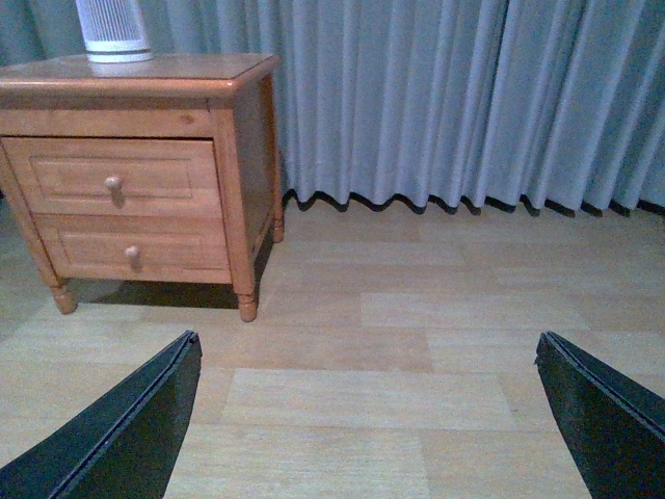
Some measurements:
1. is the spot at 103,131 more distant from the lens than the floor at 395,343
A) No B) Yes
A
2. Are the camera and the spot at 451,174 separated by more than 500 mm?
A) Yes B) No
A
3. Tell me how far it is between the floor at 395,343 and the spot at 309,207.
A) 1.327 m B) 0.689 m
B
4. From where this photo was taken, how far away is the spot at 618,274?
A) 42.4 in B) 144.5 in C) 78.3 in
A
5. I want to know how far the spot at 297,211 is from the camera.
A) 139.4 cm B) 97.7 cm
A
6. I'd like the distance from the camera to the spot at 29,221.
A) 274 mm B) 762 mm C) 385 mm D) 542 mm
B
